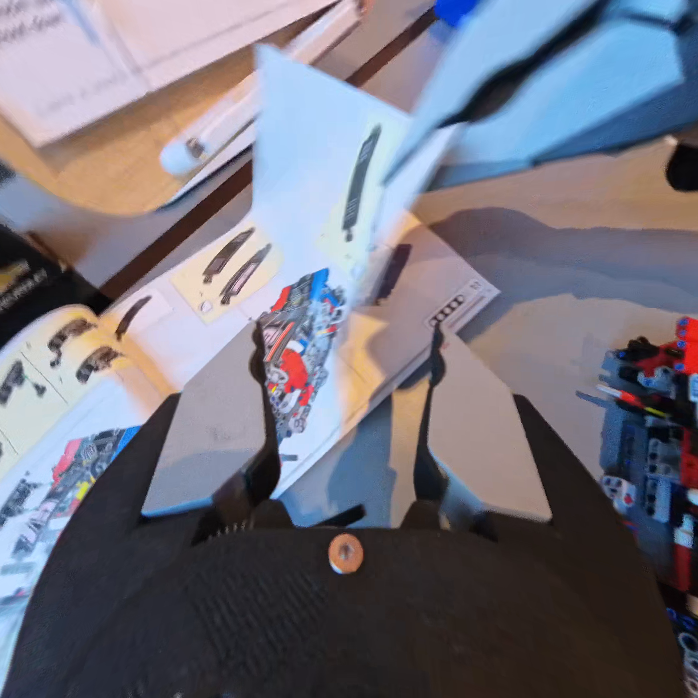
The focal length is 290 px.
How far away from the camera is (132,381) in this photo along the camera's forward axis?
187 millimetres

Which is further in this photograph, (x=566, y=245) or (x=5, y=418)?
(x=566, y=245)

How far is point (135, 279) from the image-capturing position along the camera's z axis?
0.797 feet

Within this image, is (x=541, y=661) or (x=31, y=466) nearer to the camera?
(x=541, y=661)

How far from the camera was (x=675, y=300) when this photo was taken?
0.785 ft

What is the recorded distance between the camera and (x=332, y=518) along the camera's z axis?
7.40 inches

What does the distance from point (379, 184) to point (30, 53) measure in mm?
176

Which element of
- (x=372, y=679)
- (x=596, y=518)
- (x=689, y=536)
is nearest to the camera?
(x=372, y=679)

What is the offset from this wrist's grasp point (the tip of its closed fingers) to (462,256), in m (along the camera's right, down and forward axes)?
(0.098, -0.064, 0.099)

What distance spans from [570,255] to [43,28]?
36.1 cm

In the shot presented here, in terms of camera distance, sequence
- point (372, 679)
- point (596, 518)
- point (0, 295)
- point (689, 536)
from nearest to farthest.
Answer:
1. point (372, 679)
2. point (596, 518)
3. point (689, 536)
4. point (0, 295)

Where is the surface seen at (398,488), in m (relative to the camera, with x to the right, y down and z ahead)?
(0.033, 0.093, 0.196)

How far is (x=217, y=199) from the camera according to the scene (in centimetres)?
26.9

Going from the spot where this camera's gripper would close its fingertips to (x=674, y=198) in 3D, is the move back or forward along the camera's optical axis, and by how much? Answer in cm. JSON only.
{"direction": "forward", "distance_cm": 12.0}

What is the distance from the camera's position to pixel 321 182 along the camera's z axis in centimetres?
19.5

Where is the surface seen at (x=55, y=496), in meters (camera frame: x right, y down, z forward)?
(-0.173, 0.086, 0.172)

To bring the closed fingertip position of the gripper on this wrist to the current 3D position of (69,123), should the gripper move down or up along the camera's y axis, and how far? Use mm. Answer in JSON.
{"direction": "up", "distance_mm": 102}

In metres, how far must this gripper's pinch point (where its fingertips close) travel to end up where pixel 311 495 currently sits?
0.12

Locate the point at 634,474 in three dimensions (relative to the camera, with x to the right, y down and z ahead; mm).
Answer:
(184, 81, 189)

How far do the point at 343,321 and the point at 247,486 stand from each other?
17.2 cm

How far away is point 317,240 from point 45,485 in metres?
0.23

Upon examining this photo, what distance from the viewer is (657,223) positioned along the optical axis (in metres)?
0.26

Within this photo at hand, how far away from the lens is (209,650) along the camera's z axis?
40 mm

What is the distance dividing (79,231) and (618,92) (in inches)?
14.30

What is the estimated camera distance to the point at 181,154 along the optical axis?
0.18 m

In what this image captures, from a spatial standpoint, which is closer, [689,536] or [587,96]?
[587,96]

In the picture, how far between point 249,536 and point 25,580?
218 millimetres
